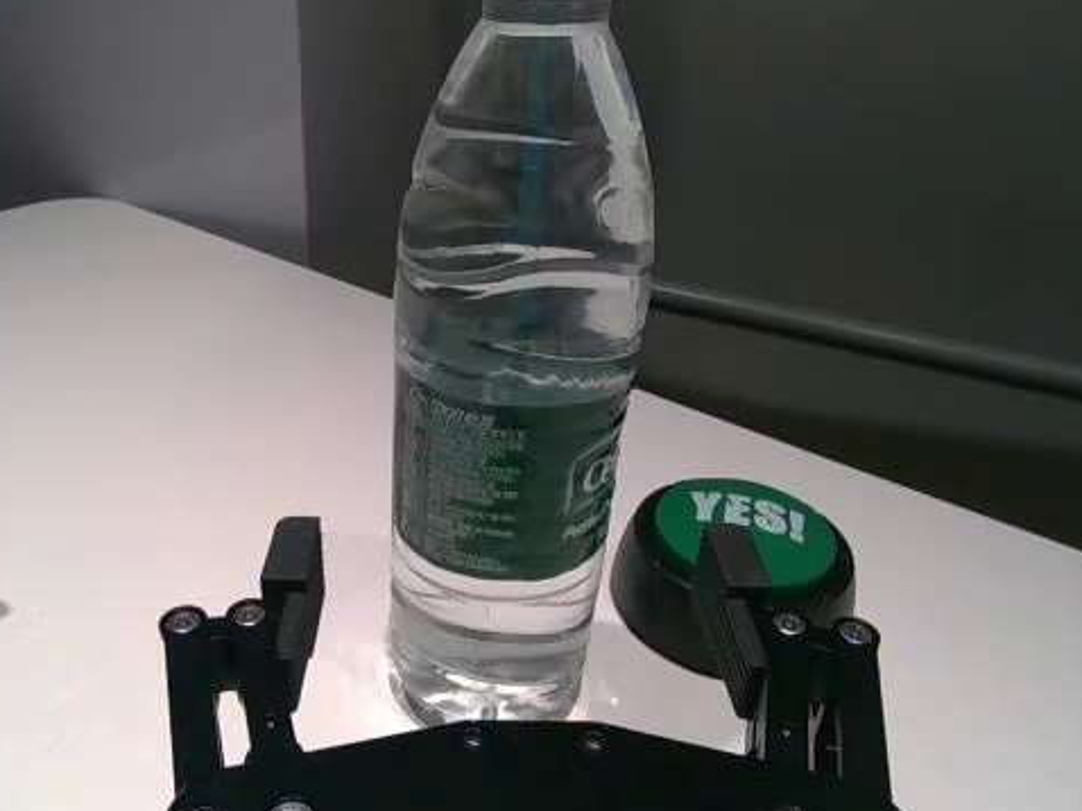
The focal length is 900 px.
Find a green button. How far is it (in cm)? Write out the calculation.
Location: (795, 540)
Edges: (656, 508), (836, 553)
Size in the image = sqrt((836 - 656)^2 + (553 - 508)^2) = 186 px
Actual size: about 5.8 cm
Distance from the camera = focal length * actual size / size in the image = 900 * 5.8 / 186 = 28.1 cm
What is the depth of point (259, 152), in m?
0.618
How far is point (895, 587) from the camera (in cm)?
32.1
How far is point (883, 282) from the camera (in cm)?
76.4
